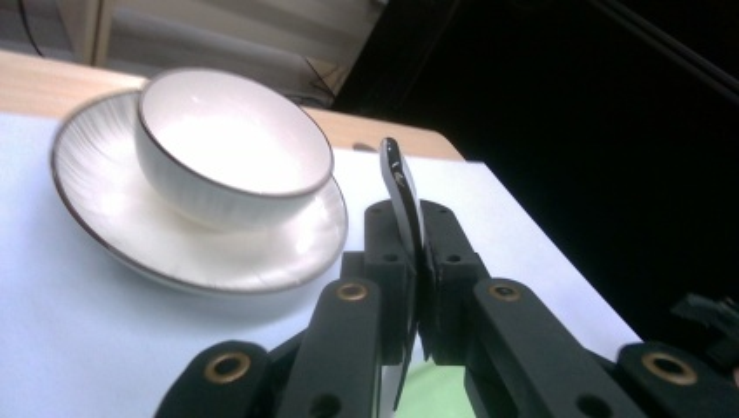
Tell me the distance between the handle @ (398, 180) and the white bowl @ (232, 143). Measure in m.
0.187 m
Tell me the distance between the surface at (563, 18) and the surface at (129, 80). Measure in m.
1.215 m
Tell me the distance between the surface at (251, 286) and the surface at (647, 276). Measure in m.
0.981 m
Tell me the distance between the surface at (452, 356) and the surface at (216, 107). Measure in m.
0.231 m
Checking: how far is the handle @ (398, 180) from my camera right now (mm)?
88 mm
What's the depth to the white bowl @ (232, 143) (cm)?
24.4 cm
